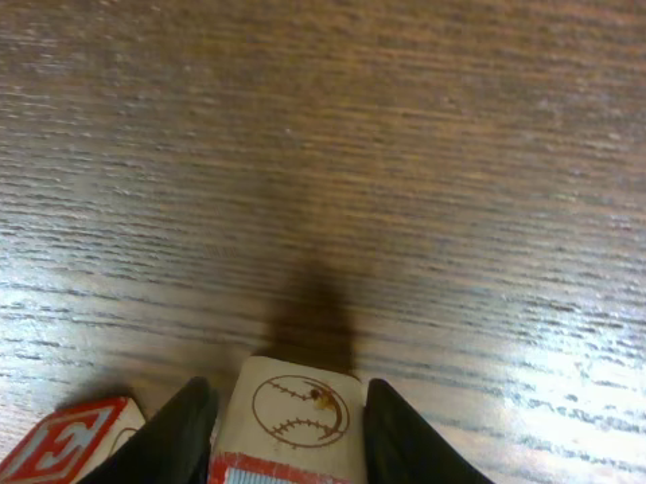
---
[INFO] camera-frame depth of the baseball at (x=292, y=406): 8.9 centimeters
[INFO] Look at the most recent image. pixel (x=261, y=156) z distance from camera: 9.3 centimeters
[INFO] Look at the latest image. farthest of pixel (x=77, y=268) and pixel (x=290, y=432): Pixel (x=77, y=268)
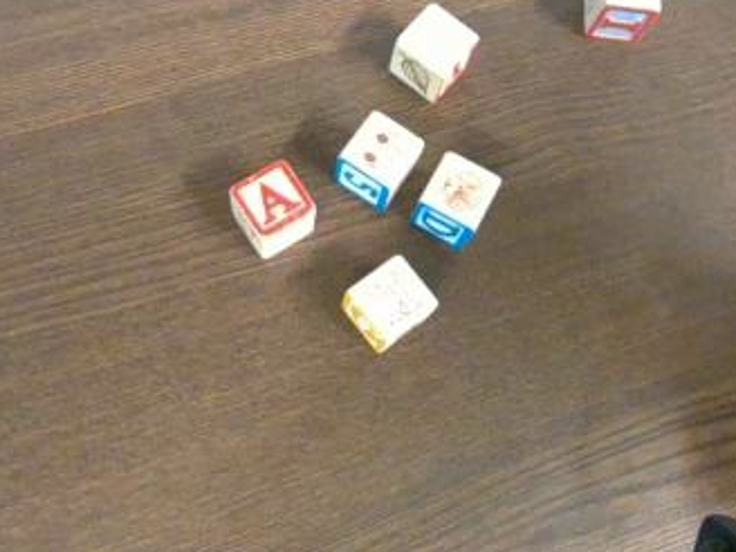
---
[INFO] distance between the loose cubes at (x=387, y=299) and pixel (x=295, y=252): 6.1 centimeters
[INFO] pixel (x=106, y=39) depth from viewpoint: 39.1 centimeters
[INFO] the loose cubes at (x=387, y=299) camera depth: 33.2 centimeters
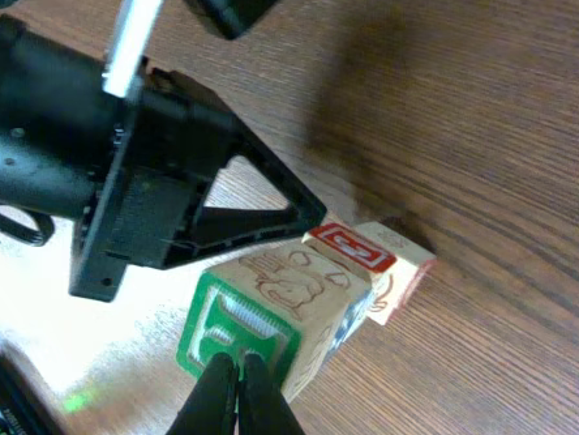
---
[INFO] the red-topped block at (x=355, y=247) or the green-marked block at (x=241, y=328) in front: The green-marked block
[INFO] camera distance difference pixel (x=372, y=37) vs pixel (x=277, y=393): 13.0 centimeters
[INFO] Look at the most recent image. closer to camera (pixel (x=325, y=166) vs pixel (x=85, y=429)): Pixel (x=325, y=166)
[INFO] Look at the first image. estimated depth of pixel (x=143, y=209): 9.8 centimeters
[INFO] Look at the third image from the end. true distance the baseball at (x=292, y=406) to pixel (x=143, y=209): 5.5 centimeters
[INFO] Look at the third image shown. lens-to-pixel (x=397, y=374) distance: 20.6 centimeters
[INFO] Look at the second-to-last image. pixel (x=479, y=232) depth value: 38.1 centimeters
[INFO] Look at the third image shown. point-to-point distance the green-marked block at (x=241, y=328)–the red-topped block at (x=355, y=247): 6.9 centimeters
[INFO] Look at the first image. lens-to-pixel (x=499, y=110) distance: 8.8 centimeters
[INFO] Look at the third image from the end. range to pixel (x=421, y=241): 9.7 centimeters
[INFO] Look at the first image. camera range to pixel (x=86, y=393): 11.6 centimeters
